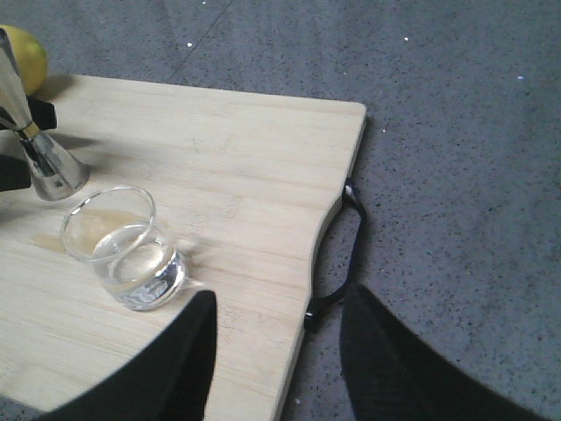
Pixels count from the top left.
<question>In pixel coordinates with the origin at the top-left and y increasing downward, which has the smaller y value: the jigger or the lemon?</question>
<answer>The lemon</answer>
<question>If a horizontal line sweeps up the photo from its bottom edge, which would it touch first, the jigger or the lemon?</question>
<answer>The jigger</answer>
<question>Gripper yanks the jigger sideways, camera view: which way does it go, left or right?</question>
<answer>Right</answer>
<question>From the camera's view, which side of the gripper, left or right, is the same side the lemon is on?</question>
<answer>Left</answer>
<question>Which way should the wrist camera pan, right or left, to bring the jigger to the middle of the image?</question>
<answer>Left</answer>
